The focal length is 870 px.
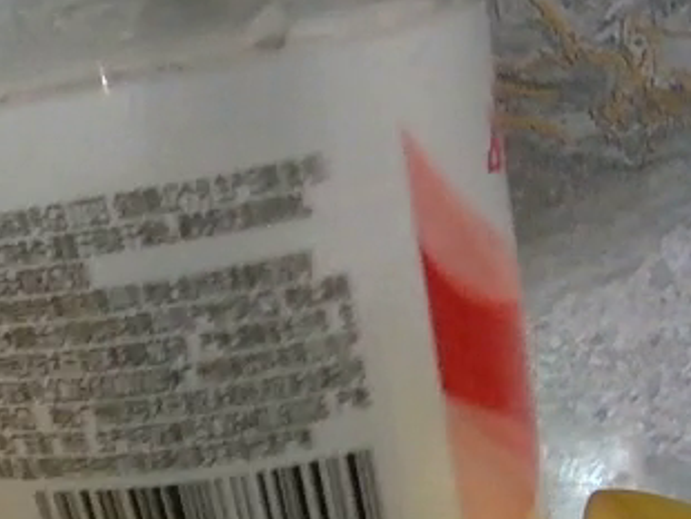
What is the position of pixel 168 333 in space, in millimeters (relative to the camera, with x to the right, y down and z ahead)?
(-15, 6, 71)

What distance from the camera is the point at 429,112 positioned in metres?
0.073

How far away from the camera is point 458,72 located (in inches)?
2.97

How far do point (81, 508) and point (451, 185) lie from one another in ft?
0.142

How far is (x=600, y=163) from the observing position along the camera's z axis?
12.9cm

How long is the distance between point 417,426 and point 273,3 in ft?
0.214

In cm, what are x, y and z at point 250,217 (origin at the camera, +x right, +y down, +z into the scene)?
(-0.8, -0.3, 6.9)

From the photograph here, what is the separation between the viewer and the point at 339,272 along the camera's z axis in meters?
0.072

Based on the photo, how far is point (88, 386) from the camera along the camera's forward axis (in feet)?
0.238

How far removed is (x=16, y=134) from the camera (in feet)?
0.220

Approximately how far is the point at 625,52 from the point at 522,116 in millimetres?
16

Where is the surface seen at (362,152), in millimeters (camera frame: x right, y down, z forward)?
(1, -9, 70)

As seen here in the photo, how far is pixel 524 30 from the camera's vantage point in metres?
0.122

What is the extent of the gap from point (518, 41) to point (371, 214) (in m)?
0.061

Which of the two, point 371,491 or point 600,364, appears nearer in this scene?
point 371,491

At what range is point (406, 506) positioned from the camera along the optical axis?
79mm

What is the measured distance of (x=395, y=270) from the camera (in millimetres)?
74

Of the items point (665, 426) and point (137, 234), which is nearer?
point (137, 234)

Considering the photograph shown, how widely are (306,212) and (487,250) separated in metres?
0.019

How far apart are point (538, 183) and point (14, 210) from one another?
82 mm
